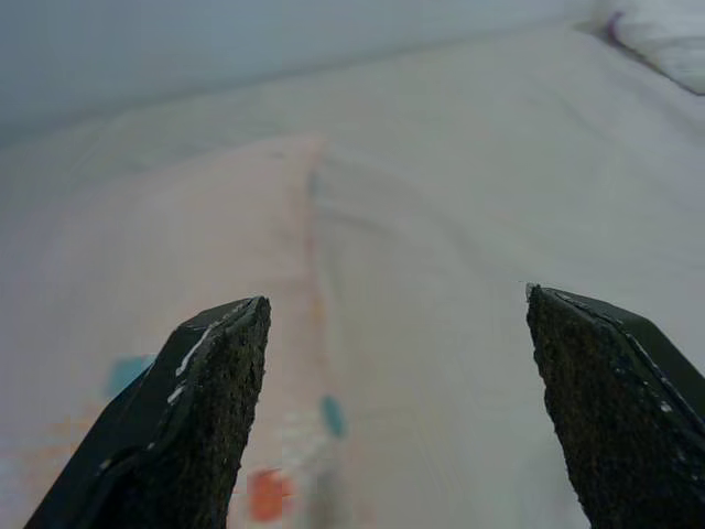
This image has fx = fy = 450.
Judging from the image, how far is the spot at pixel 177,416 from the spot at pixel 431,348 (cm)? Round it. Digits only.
38
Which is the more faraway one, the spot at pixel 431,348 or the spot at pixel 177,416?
spot at pixel 431,348
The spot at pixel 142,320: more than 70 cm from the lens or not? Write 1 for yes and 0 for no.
0
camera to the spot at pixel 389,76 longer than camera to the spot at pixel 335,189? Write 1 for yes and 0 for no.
1
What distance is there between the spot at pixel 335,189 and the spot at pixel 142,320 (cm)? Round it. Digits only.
35
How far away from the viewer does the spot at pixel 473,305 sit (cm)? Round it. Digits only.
45
